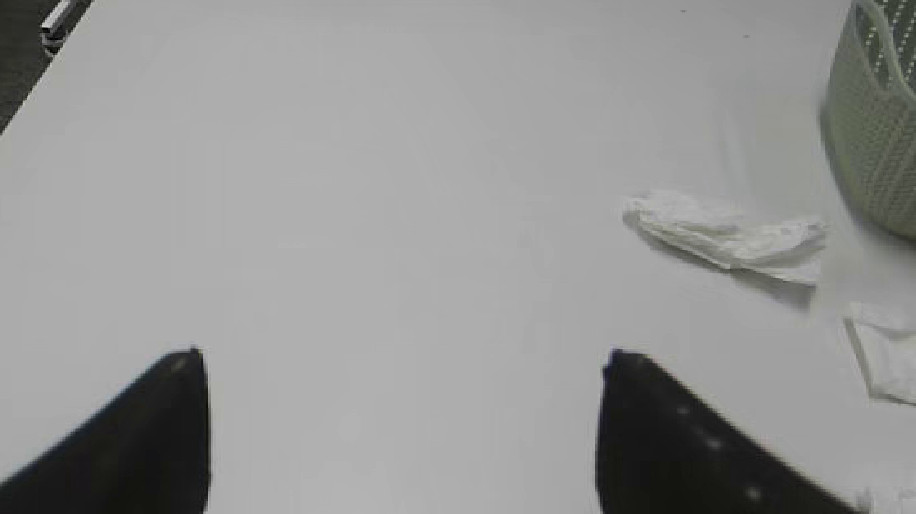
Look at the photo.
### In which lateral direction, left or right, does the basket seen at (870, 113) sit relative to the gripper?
Right.

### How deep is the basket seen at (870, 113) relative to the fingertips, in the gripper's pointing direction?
33.4 cm.

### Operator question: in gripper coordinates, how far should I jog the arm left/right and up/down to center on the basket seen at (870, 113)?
Right 25.6 cm; down 4.1 cm.

